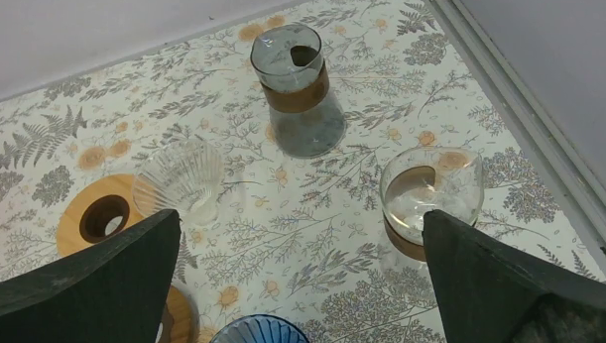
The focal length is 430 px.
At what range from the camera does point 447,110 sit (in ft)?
1.637

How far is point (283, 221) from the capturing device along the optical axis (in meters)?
0.466

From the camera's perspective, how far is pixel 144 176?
53.2 cm

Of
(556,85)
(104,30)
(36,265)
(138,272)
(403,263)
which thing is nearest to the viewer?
(138,272)

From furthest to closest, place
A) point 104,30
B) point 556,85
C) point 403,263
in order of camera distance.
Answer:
1. point 104,30
2. point 556,85
3. point 403,263

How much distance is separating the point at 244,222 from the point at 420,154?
20.6 cm

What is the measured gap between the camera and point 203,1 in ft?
2.129

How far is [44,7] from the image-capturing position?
60.1 cm

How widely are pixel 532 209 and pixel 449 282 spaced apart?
1.137 feet

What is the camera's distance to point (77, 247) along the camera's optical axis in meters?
0.469

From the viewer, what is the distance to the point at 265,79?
0.420 meters

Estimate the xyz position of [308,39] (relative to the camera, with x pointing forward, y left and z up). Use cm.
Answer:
(43.3, -0.6, 13.4)

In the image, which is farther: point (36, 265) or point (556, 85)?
point (36, 265)

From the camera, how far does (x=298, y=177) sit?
0.491 meters

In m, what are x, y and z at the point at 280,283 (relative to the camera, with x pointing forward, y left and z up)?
(0.429, 0.023, -0.111)

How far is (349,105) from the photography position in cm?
53.3

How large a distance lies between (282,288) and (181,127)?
0.268 m

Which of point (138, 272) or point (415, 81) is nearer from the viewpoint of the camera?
point (138, 272)

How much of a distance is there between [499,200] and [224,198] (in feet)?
0.968

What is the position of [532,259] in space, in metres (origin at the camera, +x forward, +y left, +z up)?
(0.099, -0.053, -0.020)

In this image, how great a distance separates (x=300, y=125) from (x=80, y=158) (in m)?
0.304

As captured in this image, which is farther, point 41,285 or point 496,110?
point 496,110

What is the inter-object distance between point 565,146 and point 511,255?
1.413 feet
